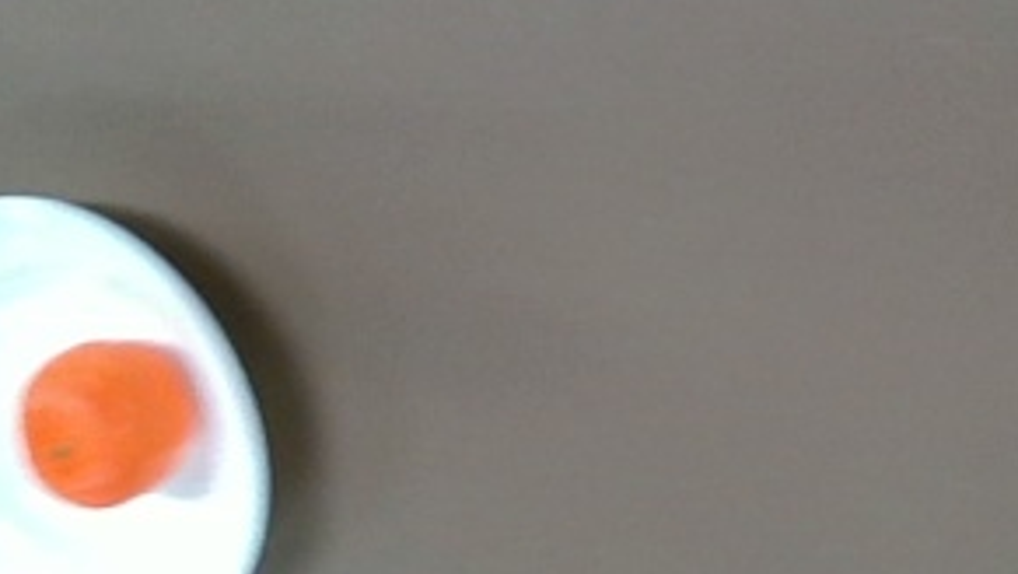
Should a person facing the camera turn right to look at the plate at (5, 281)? yes
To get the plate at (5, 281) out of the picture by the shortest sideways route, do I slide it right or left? left
